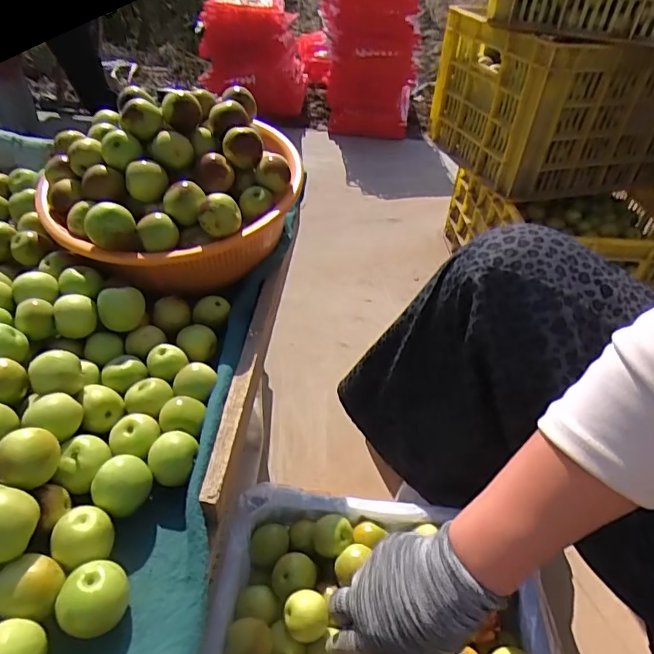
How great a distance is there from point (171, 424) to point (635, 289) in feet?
1.23

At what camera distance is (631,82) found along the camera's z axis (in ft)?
2.86

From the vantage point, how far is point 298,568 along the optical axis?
1.463ft

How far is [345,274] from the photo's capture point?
4.279 ft

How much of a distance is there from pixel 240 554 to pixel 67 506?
18.4 cm

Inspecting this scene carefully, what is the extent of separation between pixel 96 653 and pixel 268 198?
0.38 m

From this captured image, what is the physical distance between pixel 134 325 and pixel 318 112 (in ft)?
6.64

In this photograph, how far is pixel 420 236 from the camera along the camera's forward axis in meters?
1.50

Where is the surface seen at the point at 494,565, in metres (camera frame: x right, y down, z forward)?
(0.106, 0.151, 0.313)

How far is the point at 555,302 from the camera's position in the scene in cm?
37.8

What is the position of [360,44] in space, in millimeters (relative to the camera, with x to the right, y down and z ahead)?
(128, -1096, 1916)

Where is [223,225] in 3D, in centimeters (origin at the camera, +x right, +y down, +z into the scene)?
(-9.2, -9.1, 44.1)

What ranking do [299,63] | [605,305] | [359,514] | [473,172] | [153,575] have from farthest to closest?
[299,63] → [473,172] → [359,514] → [605,305] → [153,575]

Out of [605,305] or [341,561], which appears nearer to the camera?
[605,305]

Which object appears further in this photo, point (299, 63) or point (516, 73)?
point (299, 63)

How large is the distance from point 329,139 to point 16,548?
1.99m

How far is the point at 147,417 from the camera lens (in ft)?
1.21

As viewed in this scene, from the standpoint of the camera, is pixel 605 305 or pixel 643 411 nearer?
pixel 643 411

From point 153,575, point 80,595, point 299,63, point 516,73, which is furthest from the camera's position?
point 299,63

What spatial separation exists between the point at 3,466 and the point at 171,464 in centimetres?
9.8

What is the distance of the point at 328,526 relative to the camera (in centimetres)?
46.8

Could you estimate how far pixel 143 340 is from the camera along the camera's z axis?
0.43 m

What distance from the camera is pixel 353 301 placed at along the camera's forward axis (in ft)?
3.82
